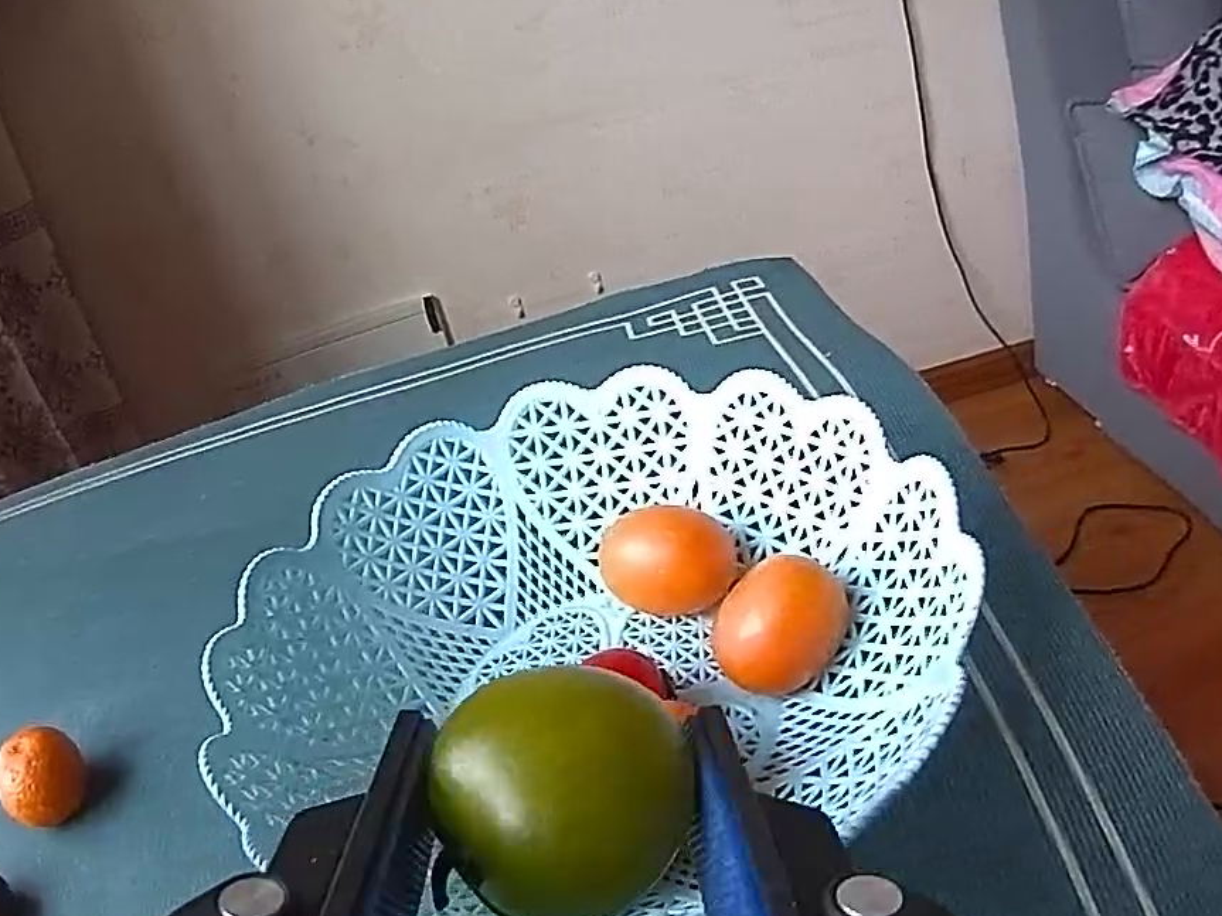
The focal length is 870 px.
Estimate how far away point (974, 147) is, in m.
1.383
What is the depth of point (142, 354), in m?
1.437
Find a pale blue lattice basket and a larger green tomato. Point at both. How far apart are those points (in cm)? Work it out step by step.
Pale blue lattice basket: at (445, 569), depth ≈ 31.2 cm
Larger green tomato: at (564, 775), depth ≈ 10.1 cm
Difference in the image plane ≈ 4.3 cm
Depth difference = 31.2 - 10.1 = 21.1 cm
Distance = √(difference in the image plane² + depth difference²) = √(4.3² + 21.1²) = 21.5 cm
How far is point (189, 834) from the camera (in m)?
0.267
